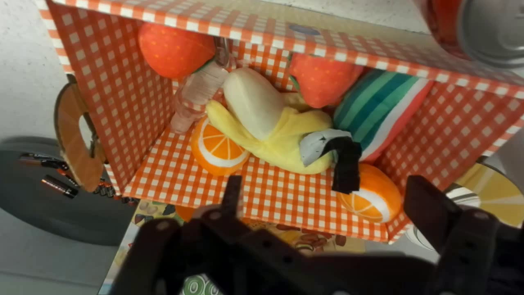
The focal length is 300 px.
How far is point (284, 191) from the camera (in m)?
0.29
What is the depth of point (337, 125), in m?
0.25
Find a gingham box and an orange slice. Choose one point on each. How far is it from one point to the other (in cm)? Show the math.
Gingham box: pixel (102, 73), depth ≈ 19.7 cm
Orange slice: pixel (219, 145), depth ≈ 26.4 cm
Gap across the image ≈ 8.1 cm
Depth gap = 26.4 - 19.7 = 6.7 cm
Distance = sqrt(gap across the image^2 + depth gap^2) = sqrt(8.1^2 + 6.7^2) = 10.5 cm
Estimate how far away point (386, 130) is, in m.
0.23
